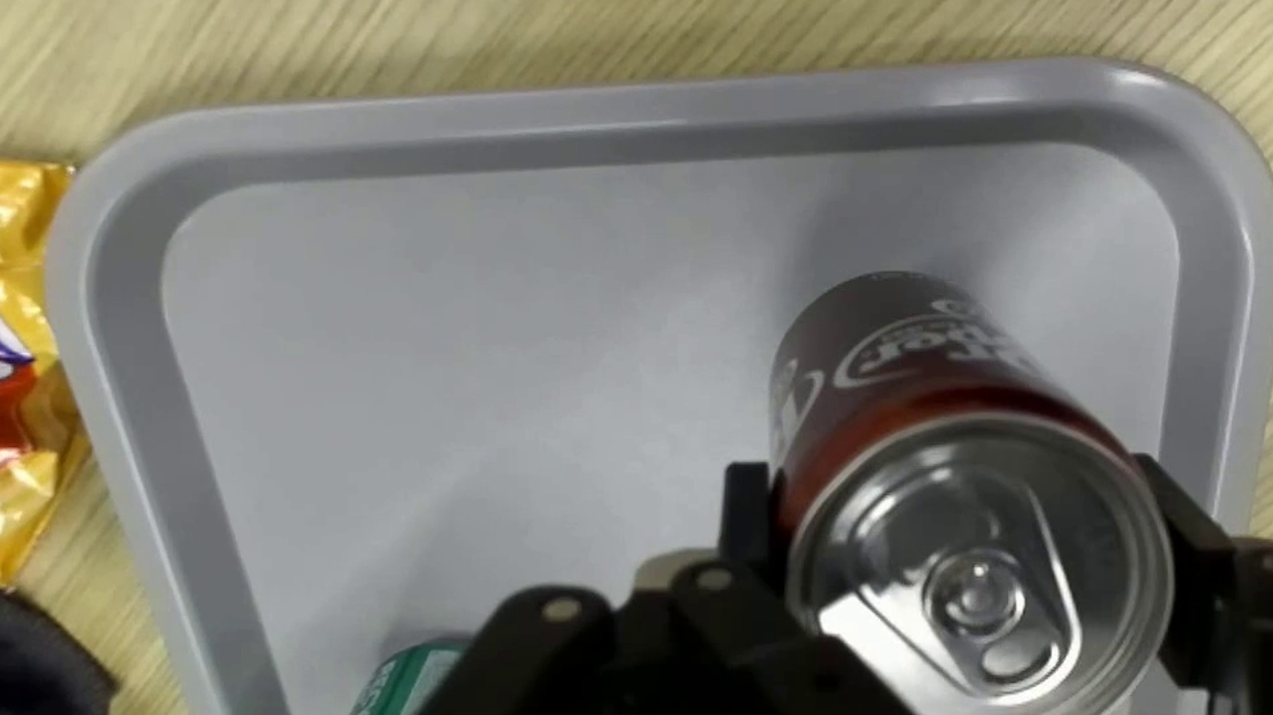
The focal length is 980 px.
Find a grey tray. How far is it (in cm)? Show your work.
Location: (424, 308)
Endpoints: (124, 525), (1244, 133)
Size in pixels = sqrt((1244 - 124)^2 + (525 - 133)^2) = 1187 px
Actual size: about 30.7 cm
Depth = focal length * actual size / size in pixels = 980 * 30.7 / 1187 = 25.3 cm
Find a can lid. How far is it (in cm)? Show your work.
Location: (980, 570)
Endpoints: (862, 455), (1136, 680)
Size in pixels = sqrt((1136 - 862)^2 + (680 - 455)^2) = 355 px
Actual size: about 5.1 cm
Depth = focal length * actual size / size in pixels = 980 * 5.1 / 355 = 14.1 cm
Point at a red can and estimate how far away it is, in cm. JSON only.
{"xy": [968, 517], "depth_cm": 13.7}
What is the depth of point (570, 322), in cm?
26.3
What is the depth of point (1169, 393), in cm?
26.4
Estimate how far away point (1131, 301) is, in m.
0.255
